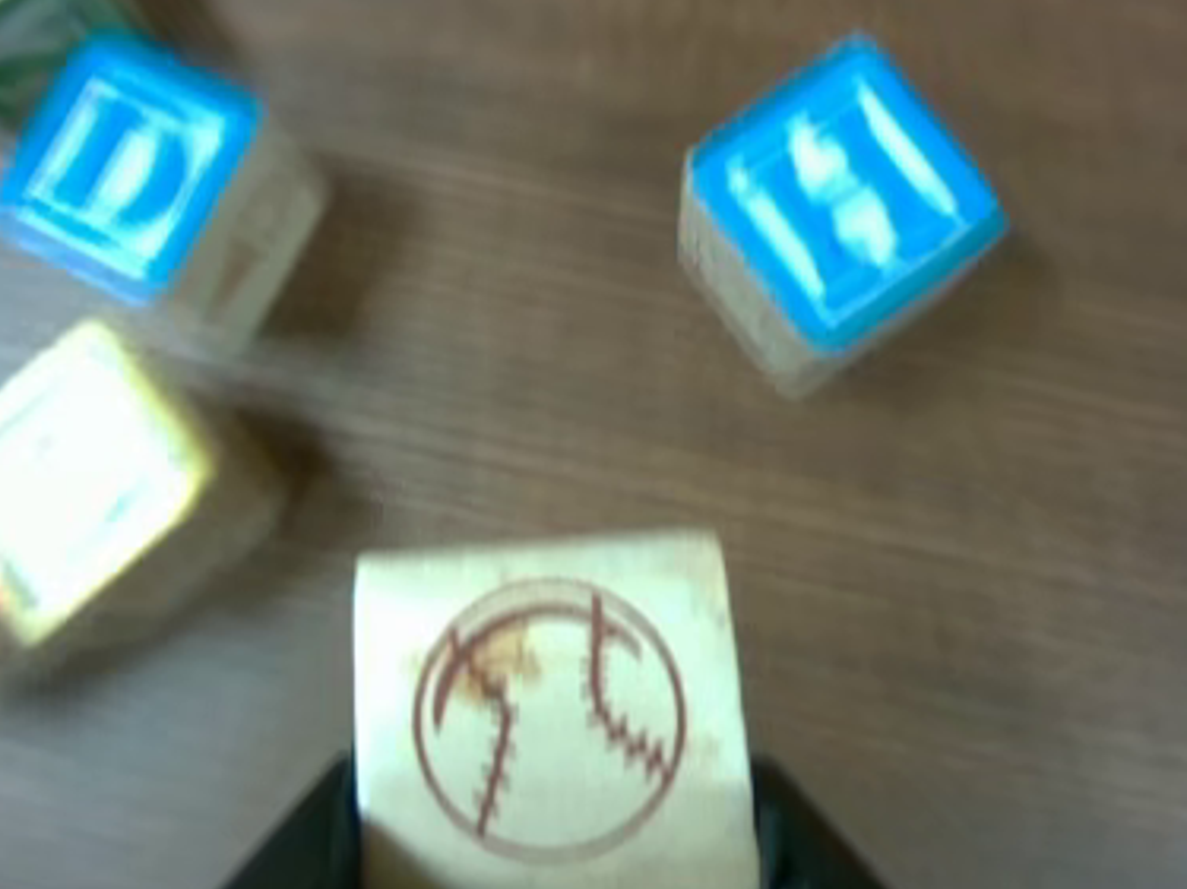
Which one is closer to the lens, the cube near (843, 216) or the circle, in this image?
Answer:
Closer: the circle
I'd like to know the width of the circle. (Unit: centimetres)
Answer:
2.2cm wide.
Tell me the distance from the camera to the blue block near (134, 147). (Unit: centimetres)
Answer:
Around 14.0cm.
